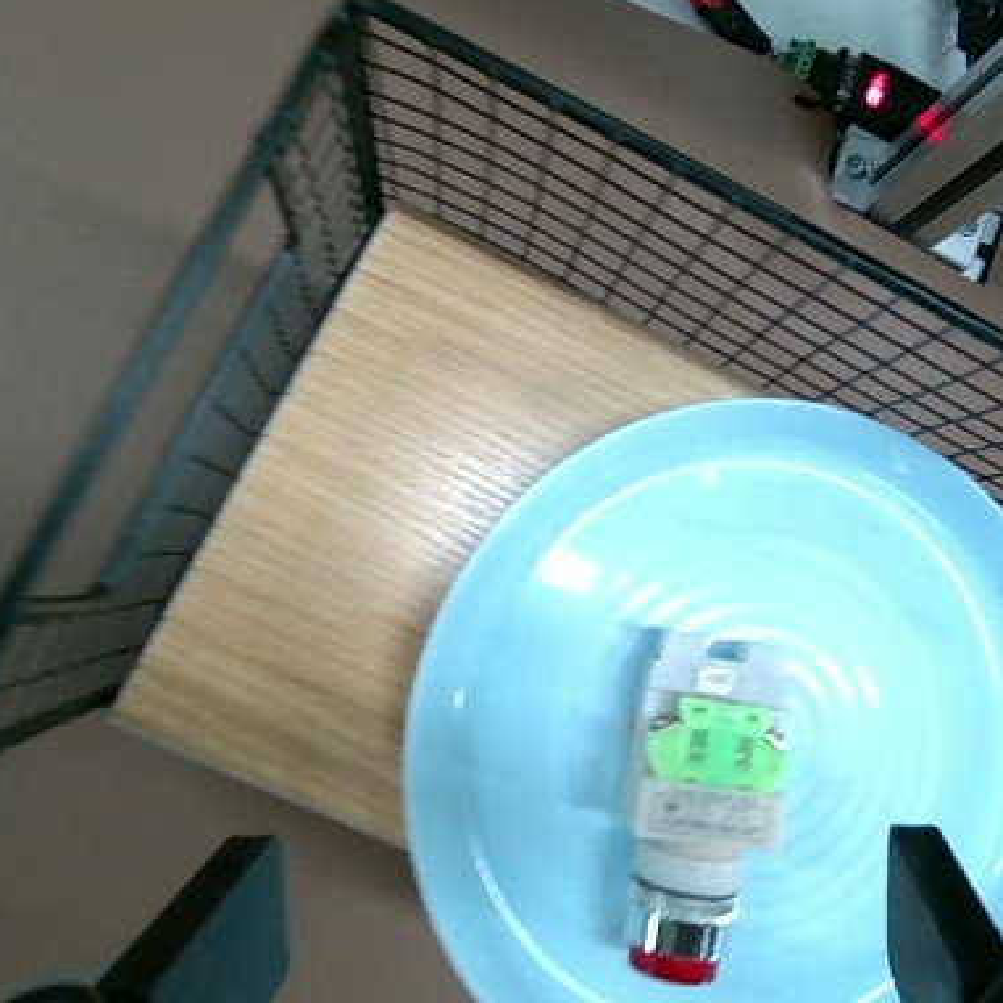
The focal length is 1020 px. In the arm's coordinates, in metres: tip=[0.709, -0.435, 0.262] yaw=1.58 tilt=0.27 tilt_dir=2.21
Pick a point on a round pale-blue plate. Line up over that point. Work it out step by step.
Round pale-blue plate: at (540, 641)
Where the gripper would land: (531, 732)
Error right in the picture ≈ 0.002 m
Error up in the picture ≈ 0.023 m
Picture right, in the arm's axes = (cos(yaw), sin(yaw)) = (cos(1.58), sin(1.58)) = (-0.009, 1.000)
Picture up, in the arm's axes = (-sin(yaw), cos(yaw)) = (-1.000, -0.009)
Move = error right · picture right + error up · picture up = 0.002 · (-0.009, 1.000) + 0.023 · (-1.000, -0.009) = (-0.023, 0.002) m
Target = tip + move = (0.709, -0.435) + (-0.023, 0.002) = (0.686, -0.433) m
Length of the move = √((-0.023)² + 0.002²) = 0.023 m
Lined up to begin with (within 0.02 m)? 0.023 ≥ 0.02, so no
